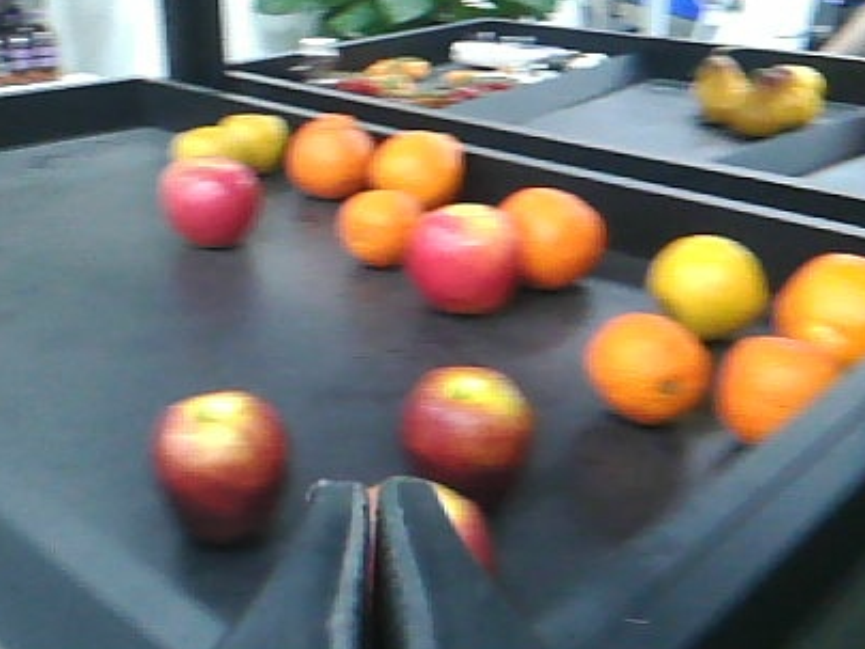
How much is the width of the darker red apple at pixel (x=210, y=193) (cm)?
I'd put it at 9.7 cm.
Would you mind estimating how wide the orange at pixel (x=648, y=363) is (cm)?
Approximately 7.8 cm.
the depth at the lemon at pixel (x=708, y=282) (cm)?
The lemon at pixel (x=708, y=282) sits about 81.2 cm away.
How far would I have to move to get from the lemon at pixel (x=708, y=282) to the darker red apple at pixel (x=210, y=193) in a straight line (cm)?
roughly 47.0 cm
